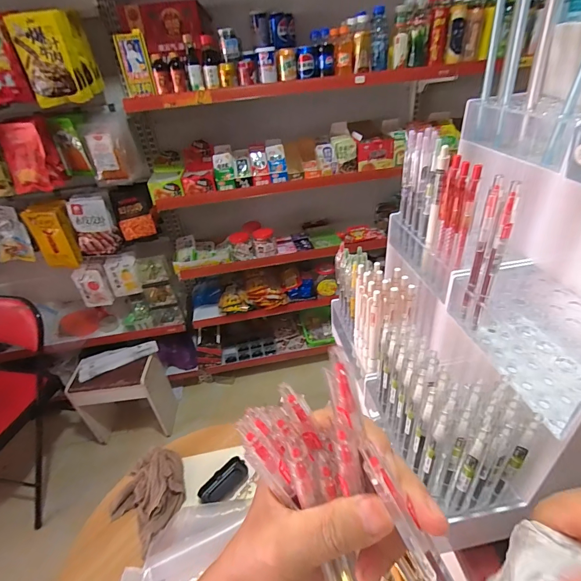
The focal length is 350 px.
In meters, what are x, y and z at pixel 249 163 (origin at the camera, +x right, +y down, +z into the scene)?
(-0.165, -0.513, 1.409)

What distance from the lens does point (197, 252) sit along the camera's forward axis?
155.4 centimetres

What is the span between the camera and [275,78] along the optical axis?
1.20 meters

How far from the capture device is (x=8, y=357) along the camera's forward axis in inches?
58.78

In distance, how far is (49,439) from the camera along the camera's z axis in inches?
61.63

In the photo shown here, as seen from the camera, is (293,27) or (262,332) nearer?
(293,27)

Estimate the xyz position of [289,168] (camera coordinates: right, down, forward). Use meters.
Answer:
(-0.003, -0.514, 1.471)

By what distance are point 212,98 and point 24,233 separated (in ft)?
3.06

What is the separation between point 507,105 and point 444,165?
9.7 cm

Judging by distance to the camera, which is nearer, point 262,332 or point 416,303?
point 416,303

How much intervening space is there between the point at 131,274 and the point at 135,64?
77.9cm

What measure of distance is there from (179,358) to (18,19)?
1.36 metres

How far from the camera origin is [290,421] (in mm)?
176

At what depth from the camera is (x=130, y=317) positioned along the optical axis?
63.40 inches

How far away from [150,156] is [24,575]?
5.318 feet

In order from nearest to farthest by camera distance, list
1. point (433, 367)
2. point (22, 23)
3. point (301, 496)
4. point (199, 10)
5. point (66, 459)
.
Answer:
point (301, 496) < point (433, 367) < point (22, 23) < point (199, 10) < point (66, 459)

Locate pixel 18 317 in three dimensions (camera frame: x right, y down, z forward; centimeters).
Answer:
(-102.6, 10.2, 132.0)

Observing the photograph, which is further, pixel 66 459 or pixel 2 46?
pixel 66 459

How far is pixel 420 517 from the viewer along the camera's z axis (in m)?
0.15

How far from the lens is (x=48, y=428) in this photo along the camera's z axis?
1.56 meters

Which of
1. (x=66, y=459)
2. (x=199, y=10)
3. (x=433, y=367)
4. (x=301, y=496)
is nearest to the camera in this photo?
(x=301, y=496)

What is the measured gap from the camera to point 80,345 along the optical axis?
1579 mm

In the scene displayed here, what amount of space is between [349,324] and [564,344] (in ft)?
0.77
